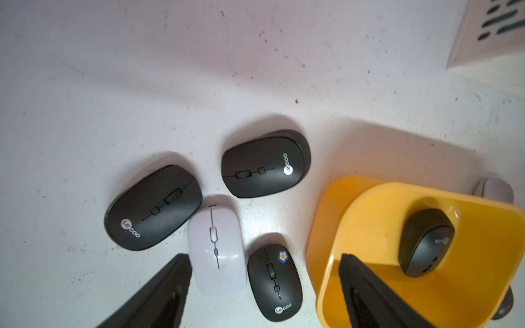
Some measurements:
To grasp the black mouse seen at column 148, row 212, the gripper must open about 0.056 m.
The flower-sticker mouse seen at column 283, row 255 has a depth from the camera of 0.218 m.
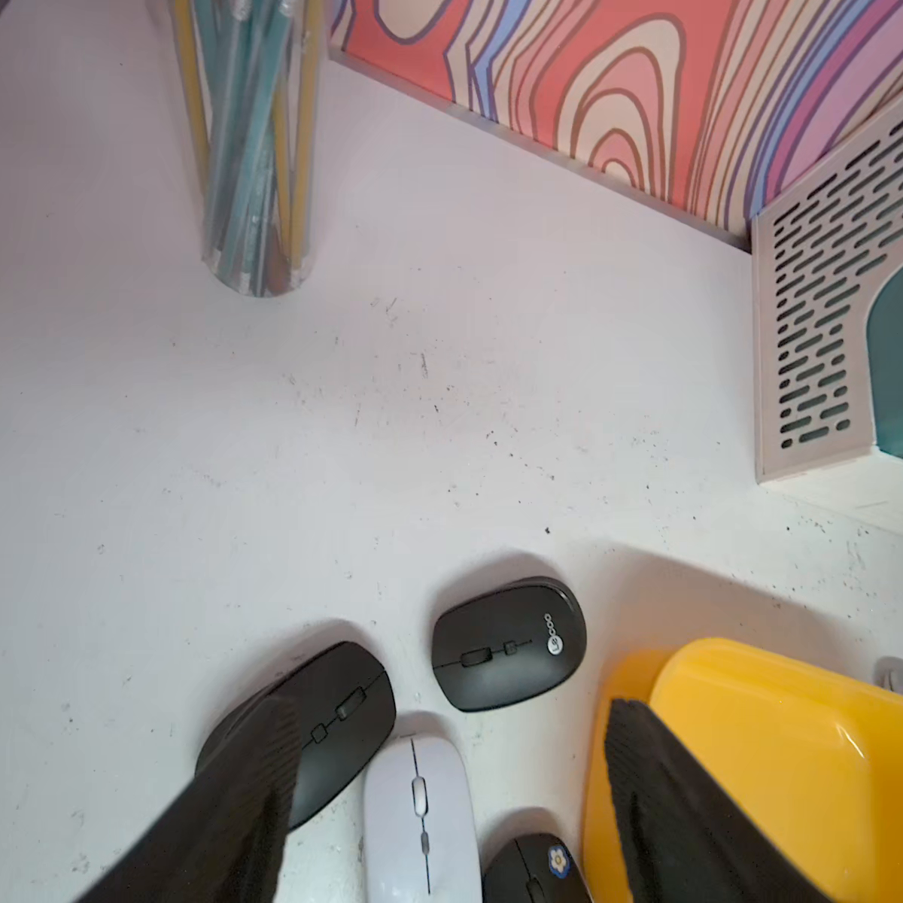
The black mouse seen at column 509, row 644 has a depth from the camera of 0.282 m.
